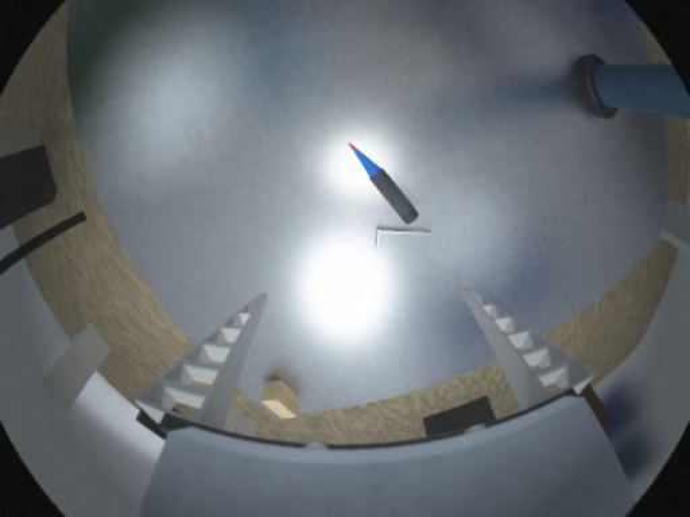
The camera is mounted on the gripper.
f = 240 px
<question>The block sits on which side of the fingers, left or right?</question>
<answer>left</answer>
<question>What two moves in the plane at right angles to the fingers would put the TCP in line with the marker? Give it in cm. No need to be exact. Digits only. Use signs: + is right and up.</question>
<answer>(2, 4)</answer>
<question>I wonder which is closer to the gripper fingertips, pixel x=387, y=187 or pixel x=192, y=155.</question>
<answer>pixel x=387, y=187</answer>
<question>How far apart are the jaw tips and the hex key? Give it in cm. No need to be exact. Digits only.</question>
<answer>11</answer>
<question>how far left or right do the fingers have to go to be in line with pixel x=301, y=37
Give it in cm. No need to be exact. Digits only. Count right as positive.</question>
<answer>-5</answer>
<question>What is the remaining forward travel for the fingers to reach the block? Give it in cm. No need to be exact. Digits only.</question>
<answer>9</answer>
